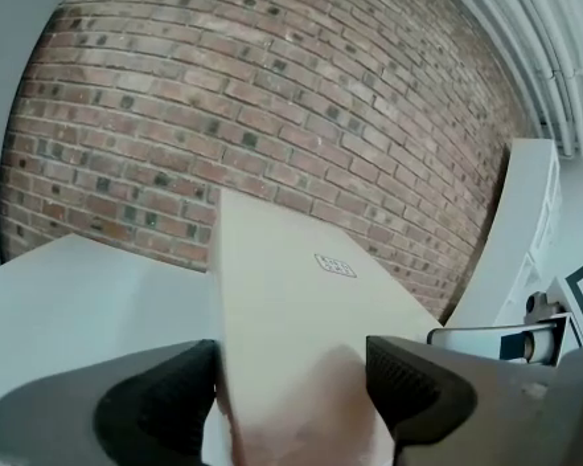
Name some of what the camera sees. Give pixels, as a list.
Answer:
- folder (286, 346)

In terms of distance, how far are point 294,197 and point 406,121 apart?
509mm

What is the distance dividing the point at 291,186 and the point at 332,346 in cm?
51.6

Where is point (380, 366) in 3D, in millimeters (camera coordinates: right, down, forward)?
(40, 58, 73)

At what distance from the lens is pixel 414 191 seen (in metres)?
0.704

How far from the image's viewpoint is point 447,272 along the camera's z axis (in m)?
0.909

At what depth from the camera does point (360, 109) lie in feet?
1.857

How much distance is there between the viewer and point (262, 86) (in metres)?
0.479

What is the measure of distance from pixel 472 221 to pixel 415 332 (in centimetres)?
117.4

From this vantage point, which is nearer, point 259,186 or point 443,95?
point 259,186

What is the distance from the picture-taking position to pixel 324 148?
0.572m

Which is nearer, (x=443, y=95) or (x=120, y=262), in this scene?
(x=120, y=262)

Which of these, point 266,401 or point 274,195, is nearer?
point 266,401

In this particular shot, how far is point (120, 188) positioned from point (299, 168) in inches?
19.97

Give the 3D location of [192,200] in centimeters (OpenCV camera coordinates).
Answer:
(-27.0, -9.1, 50.8)

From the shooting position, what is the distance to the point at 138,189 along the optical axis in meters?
0.458

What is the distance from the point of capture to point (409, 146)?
648 millimetres

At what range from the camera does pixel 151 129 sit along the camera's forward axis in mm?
430
